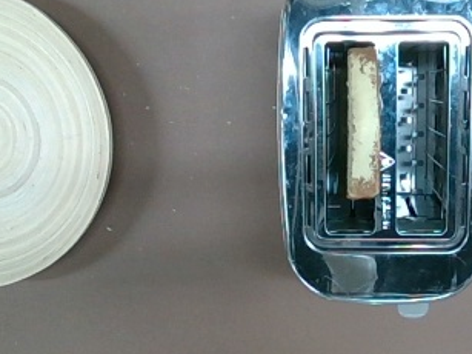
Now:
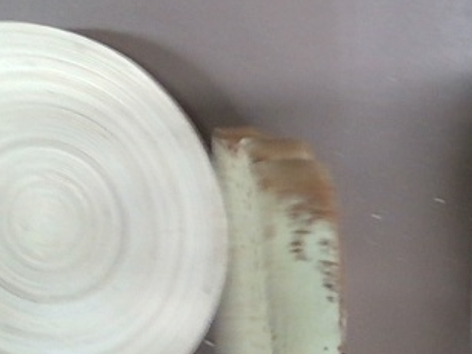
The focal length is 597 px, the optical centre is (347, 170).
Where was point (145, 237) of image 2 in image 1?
[53, 143]
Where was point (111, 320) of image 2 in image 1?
[30, 210]
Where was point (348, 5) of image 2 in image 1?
out of view
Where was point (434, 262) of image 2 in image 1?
[273, 154]
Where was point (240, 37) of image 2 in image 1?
out of view
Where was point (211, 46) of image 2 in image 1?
out of view
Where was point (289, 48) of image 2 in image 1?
out of view
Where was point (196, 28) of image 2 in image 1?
out of view
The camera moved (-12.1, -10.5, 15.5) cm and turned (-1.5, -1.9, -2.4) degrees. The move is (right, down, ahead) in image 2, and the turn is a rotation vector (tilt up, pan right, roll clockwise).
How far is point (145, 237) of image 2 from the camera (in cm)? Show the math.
Same point in image 1: (53, 143)
Lens distortion: small
Without the rotation = (53, 143) rotated by (1.5, 1.9, 2.4) degrees = (78, 116)
Shift in y = 116 - 237 = -121 px
Pixels from centre = 116 - 170 = -54 px
Depth = (focal length · move down - pixels from centre · move ahead) / shift = (597 · (-10.5) - (-54) · 15.5) / (-121) = (-6268.5 - (-837)) / (-121) = -5431.5 / (-121) = 44.9 cm
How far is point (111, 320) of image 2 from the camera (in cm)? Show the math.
Same point in image 1: (30, 210)
Lens distortion: small
Without the rotation = (30, 210) rotated by (1.5, 1.9, 2.4) degrees = (54, 181)
Shift in y = 181 - 320 = -139 px
Pixels from centre = 181 - 170 = 11 px
Depth = (focal length · move down - pixels from centre · move ahead) / shift = (597 · (-10.5) - 11 · 15.5) / (-139) = (-6268.5 - 170.5) / (-139) = -6439 / (-139) = 46.3 cm
